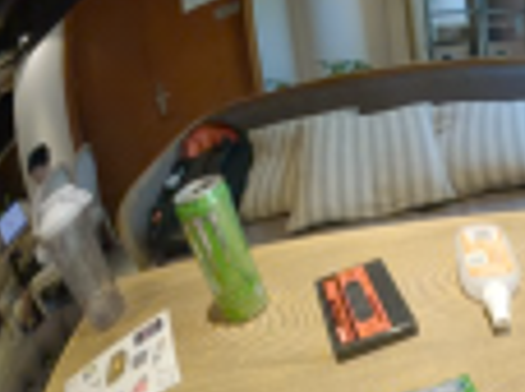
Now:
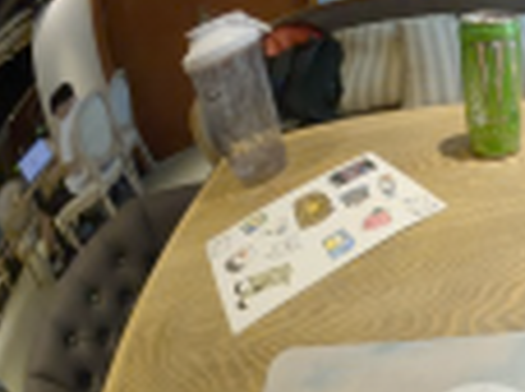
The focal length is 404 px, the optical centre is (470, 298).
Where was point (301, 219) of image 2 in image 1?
[109, 375]
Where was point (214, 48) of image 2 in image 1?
[51, 225]
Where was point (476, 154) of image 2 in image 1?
[225, 319]
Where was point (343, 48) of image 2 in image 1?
[253, 150]
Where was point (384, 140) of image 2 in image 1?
[181, 296]
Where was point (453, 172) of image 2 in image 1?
[202, 340]
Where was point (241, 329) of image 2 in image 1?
out of view
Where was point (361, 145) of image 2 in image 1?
[167, 299]
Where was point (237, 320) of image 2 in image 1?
out of view
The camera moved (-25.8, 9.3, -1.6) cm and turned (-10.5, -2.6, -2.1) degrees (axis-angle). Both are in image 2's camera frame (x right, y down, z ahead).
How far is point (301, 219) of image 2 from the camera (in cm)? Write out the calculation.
In image 1: (109, 375)
Lens distortion: too large to triangulate
Depth ≈ 37.1 cm
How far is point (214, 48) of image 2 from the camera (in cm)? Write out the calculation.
In image 1: (51, 225)
Lens distortion: too large to triangulate
Depth ≈ 28.5 cm
